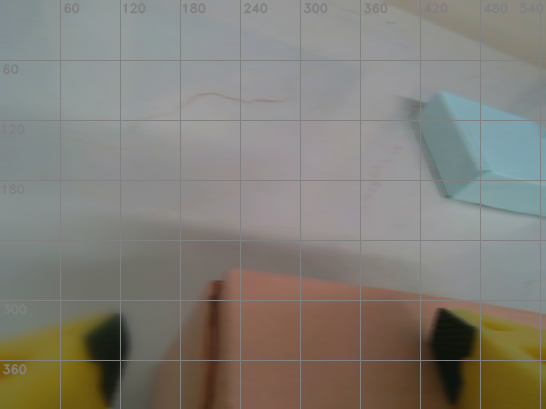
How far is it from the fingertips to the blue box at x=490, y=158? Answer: 0.283 meters
